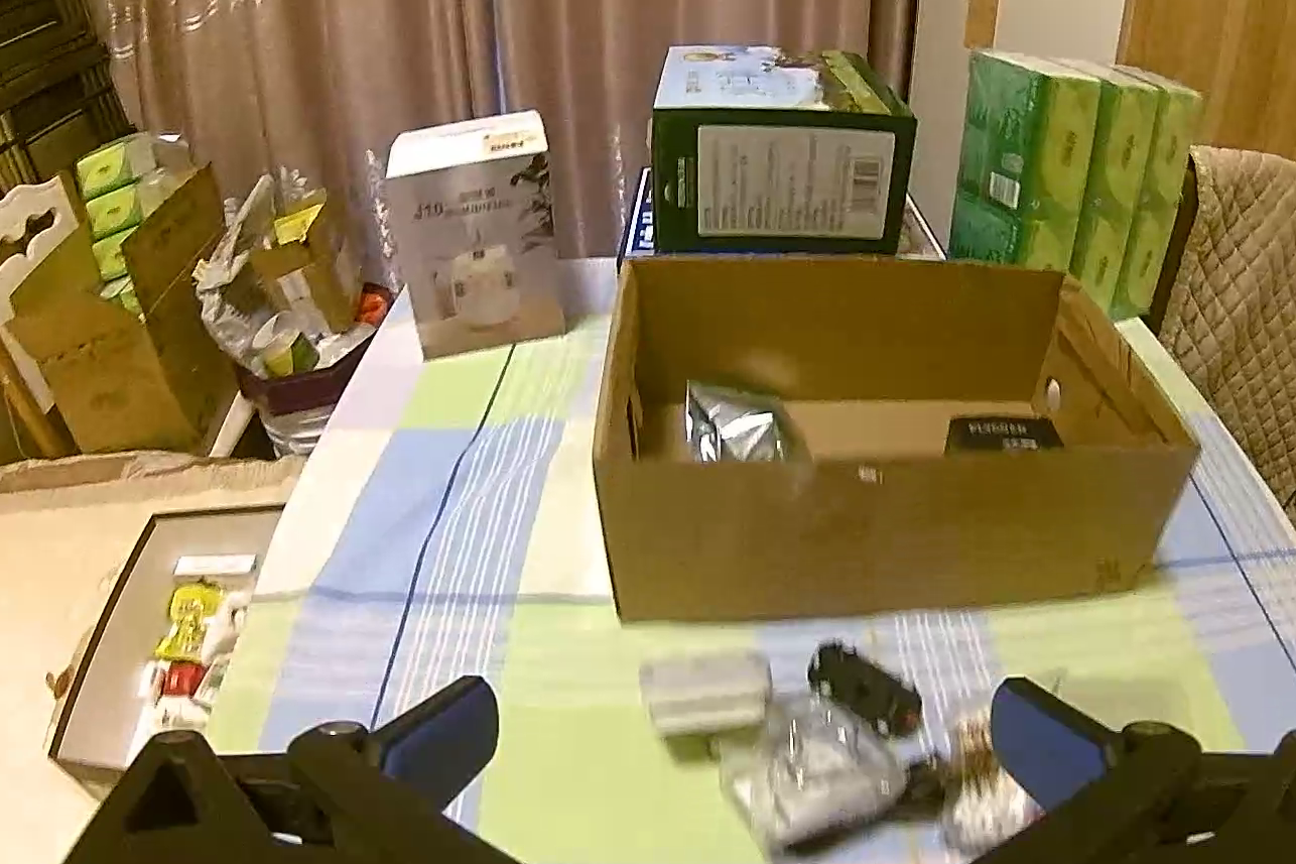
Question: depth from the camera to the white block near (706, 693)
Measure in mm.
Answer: Maybe 344 millimetres.

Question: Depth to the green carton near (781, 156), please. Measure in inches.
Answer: Somewhere near 20.8 inches.

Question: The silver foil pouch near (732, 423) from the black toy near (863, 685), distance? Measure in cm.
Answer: Best guess: 20.2 centimetres.

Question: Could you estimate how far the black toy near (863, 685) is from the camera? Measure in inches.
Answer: 15.3 inches or so.

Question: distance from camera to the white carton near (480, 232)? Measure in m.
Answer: Estimated at 0.558 metres.

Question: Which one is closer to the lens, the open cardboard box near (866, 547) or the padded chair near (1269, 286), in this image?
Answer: The open cardboard box is the nearer one.

